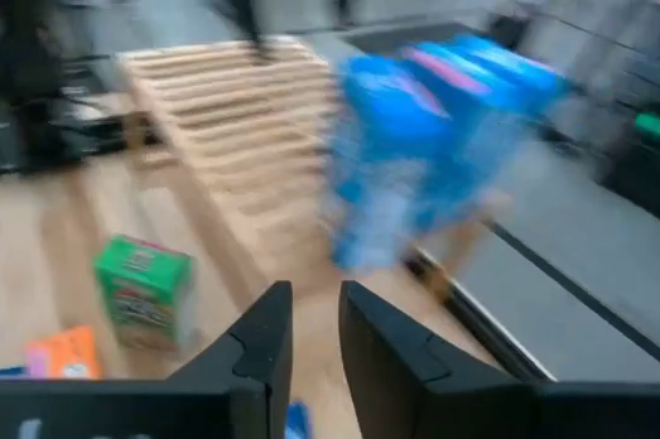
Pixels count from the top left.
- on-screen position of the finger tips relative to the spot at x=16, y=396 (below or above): above
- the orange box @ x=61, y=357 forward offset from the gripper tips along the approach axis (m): 0.13
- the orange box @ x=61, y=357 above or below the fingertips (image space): below
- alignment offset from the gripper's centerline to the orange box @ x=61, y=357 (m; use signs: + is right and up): (-0.16, -0.12)
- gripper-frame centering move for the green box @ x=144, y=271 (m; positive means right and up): (-0.12, -0.09)
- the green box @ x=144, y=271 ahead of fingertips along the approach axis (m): 0.20
